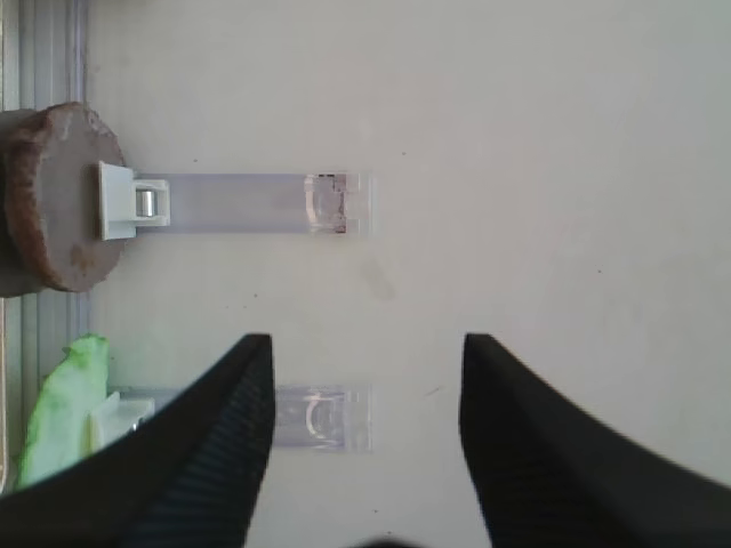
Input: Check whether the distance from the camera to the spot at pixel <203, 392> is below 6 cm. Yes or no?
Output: No.
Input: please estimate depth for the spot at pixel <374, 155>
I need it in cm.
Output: 32.0 cm.
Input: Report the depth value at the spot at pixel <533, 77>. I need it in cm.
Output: 31.7 cm.
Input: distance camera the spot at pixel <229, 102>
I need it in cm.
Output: 32.0 cm.
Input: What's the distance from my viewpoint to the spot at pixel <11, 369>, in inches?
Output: 12.8 in.
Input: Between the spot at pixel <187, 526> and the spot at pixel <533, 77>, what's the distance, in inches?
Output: 12.0 in.
